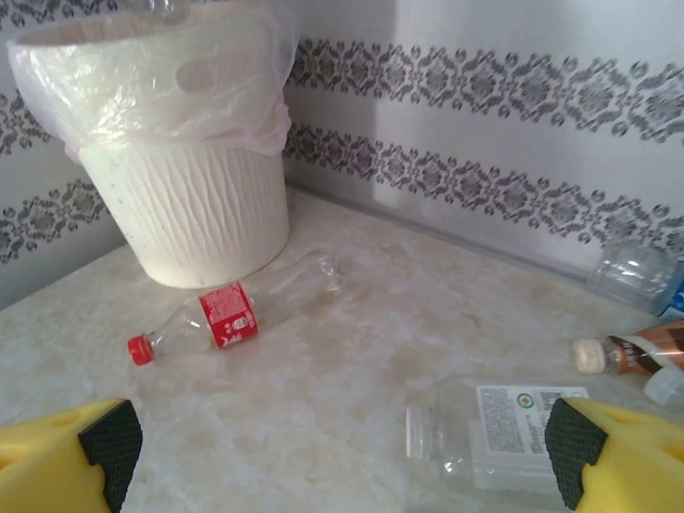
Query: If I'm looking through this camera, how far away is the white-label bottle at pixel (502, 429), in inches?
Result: About 12.2 in
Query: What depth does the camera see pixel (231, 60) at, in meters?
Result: About 0.392 m
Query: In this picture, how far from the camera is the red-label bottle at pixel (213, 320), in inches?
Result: About 16.5 in
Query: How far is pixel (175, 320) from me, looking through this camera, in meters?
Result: About 0.456 m
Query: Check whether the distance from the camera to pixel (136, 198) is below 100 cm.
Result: Yes
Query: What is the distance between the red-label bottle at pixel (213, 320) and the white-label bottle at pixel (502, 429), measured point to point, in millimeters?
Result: About 279 mm
